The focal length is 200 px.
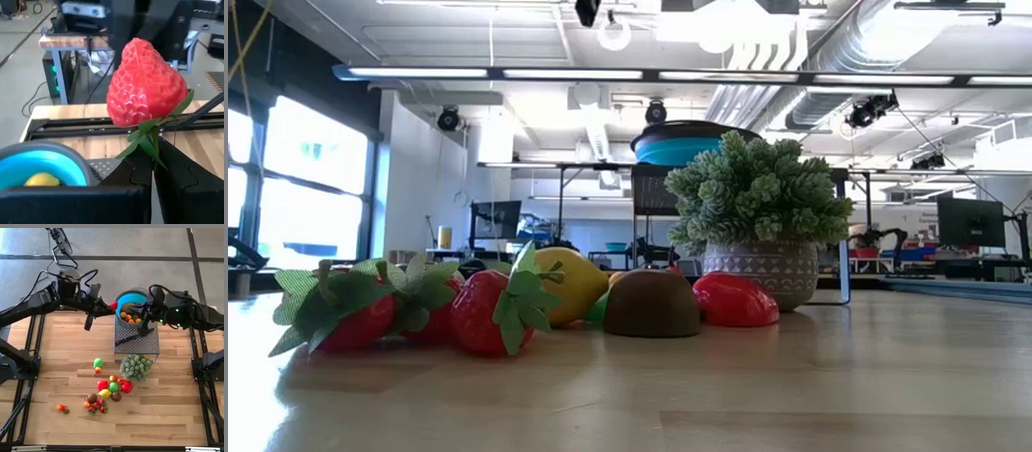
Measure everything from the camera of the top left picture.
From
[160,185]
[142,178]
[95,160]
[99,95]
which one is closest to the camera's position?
[142,178]

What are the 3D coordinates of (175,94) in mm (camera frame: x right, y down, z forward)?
(24, -7, 75)

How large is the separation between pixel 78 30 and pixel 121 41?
0.090 m

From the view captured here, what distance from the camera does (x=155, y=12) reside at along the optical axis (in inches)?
6.02

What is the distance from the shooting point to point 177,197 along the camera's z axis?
6.3 cm

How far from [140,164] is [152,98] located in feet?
0.079

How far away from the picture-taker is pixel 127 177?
0.063 metres

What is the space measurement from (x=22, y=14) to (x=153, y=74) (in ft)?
21.110

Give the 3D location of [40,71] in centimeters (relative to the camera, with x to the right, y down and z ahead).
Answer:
(-102.4, -58.3, 305.6)

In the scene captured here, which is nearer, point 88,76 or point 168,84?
point 168,84

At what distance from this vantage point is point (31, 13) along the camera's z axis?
5.417 meters

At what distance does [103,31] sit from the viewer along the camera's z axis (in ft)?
0.733

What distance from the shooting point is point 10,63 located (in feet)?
10.737

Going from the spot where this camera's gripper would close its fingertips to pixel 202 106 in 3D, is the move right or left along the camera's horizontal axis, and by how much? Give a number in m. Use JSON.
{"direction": "right", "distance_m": 0.279}

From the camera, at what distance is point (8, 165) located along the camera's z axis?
1.146 ft

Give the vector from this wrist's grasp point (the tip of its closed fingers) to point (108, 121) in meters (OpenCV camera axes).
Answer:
(-0.032, 0.012, 0.609)

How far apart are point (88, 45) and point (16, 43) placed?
10.046 ft

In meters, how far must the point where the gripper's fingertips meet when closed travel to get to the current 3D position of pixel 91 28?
0.167

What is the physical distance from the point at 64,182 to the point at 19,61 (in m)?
3.442

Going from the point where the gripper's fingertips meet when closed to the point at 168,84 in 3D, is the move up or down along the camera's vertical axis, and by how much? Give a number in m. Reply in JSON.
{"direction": "up", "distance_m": 0.030}

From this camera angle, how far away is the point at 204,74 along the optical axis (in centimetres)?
289.5

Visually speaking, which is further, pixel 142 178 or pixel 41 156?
pixel 41 156

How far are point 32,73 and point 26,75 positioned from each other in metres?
0.096

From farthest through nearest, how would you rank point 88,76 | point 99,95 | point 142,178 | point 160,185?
point 88,76
point 99,95
point 160,185
point 142,178

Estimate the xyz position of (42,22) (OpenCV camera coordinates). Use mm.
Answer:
(-1634, -2141, 4993)

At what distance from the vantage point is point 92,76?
2570 millimetres

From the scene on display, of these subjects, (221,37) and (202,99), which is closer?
(221,37)
